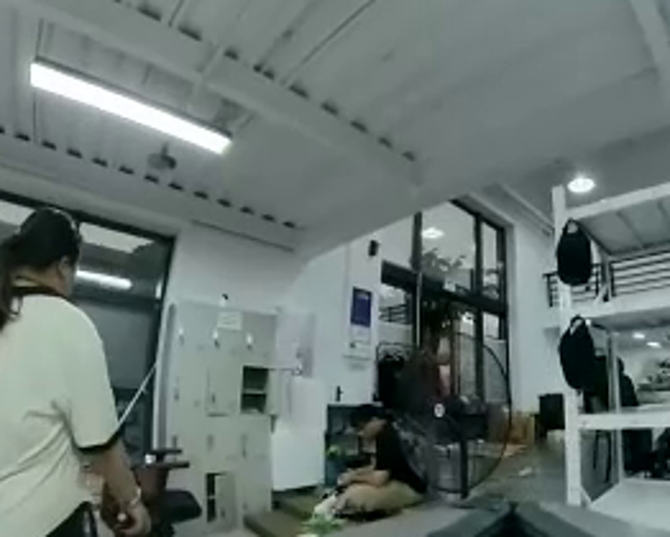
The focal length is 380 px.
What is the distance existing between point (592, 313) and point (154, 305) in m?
3.561

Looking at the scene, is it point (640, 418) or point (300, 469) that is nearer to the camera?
point (640, 418)

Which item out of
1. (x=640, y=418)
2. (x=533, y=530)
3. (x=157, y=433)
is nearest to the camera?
(x=533, y=530)

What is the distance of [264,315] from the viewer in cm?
372.8

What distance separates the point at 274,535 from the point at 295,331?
73.54 inches

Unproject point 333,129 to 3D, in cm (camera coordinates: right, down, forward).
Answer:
(-4.0, -89.8, 257.0)

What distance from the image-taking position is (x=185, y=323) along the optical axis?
331.8cm

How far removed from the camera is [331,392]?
4060 millimetres

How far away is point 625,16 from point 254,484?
4163mm

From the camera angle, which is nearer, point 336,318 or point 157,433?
point 157,433

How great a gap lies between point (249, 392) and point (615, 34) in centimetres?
367.6

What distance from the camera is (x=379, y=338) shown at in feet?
15.382

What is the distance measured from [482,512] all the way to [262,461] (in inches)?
144.62

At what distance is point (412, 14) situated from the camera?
1.747 metres

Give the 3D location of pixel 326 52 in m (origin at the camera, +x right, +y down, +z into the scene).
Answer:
(-0.113, -1.170, 2.098)

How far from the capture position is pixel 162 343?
3492mm

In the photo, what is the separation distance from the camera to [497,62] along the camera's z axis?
6.183 ft

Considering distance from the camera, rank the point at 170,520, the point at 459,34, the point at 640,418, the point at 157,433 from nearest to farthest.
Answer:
the point at 640,418
the point at 459,34
the point at 170,520
the point at 157,433

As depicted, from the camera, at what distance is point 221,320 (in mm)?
3479

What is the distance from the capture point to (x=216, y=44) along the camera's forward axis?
212.9 cm

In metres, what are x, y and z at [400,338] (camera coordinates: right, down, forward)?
(0.798, 0.897, 4.903)

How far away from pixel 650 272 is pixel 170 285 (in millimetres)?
3648

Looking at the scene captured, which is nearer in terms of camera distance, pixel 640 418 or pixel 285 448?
pixel 640 418
